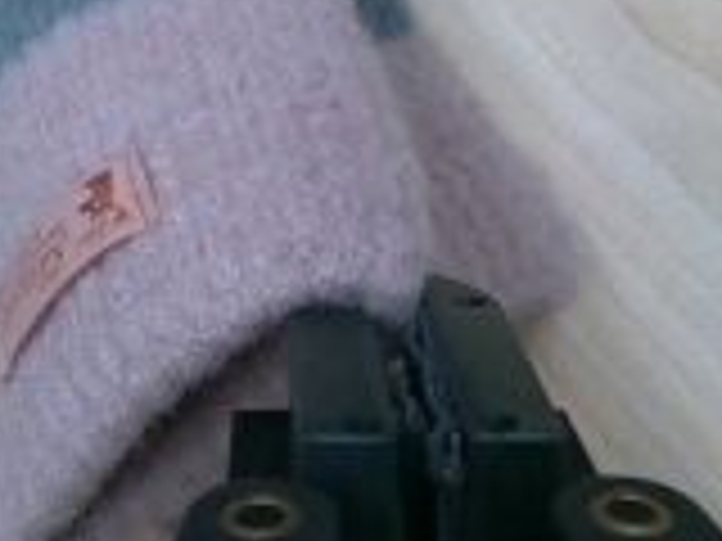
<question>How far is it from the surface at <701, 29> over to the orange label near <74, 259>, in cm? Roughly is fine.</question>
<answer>11</answer>
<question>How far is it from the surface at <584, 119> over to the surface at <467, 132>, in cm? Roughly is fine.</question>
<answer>2</answer>
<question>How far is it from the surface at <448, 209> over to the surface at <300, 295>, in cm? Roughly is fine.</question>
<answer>7</answer>
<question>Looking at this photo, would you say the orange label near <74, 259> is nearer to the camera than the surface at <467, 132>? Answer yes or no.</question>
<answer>yes</answer>
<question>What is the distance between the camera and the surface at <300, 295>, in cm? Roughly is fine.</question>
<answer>10</answer>
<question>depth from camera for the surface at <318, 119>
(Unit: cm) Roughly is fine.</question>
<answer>12</answer>
